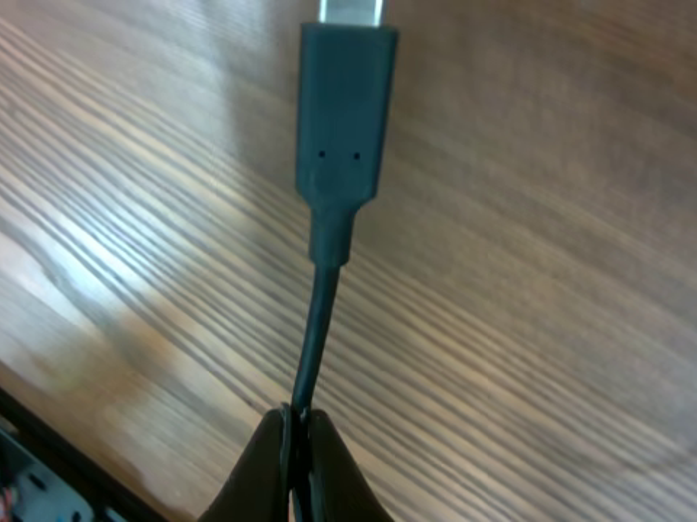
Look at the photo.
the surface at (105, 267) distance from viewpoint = 276 mm
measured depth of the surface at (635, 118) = 209 mm
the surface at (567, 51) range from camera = 210 mm
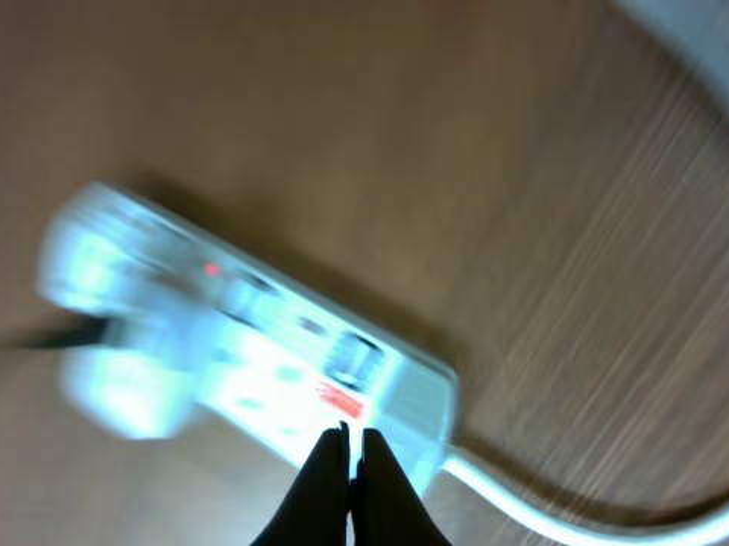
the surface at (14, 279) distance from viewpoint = 304 mm
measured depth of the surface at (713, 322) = 185 mm
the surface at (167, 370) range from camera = 198 mm
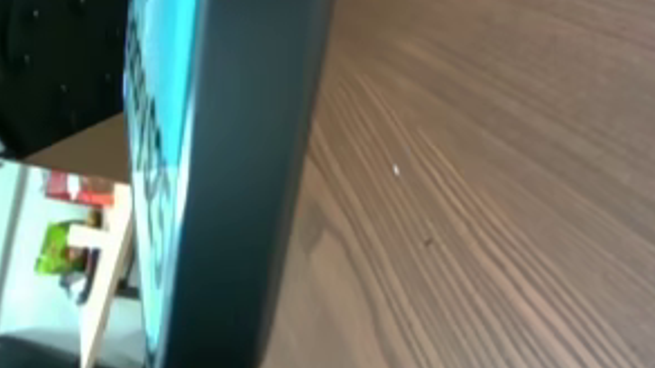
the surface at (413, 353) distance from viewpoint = 439 mm
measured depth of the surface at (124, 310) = 2567 mm
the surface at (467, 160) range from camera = 426 mm
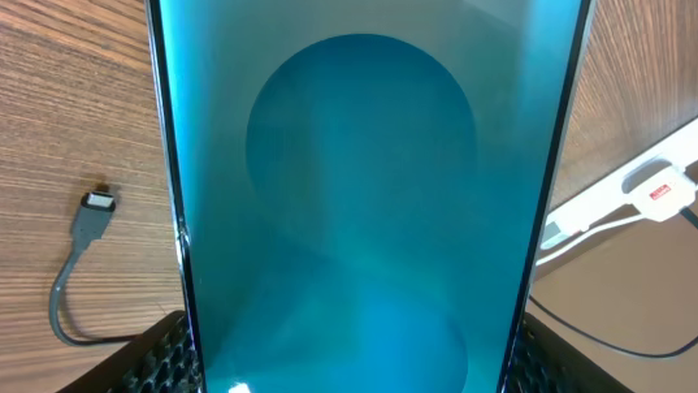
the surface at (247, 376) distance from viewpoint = 89 mm
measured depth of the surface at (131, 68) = 126 mm
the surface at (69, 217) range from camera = 169 mm
